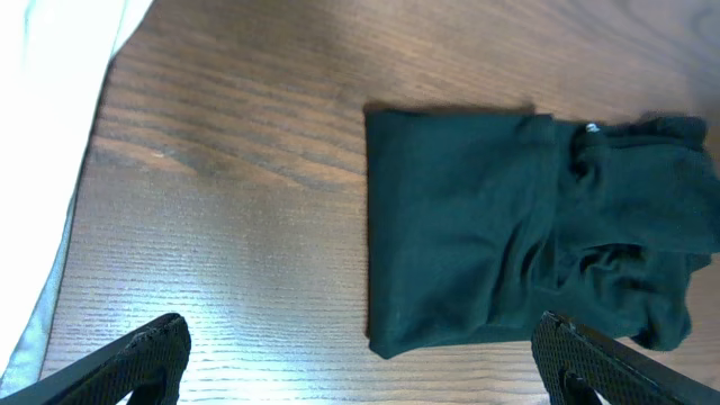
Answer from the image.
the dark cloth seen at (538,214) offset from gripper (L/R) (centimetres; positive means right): 15.7
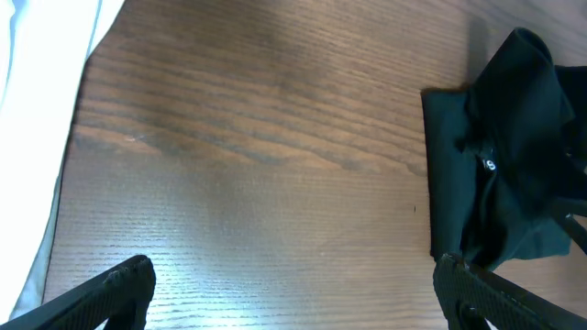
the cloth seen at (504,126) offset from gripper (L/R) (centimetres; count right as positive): 22.5
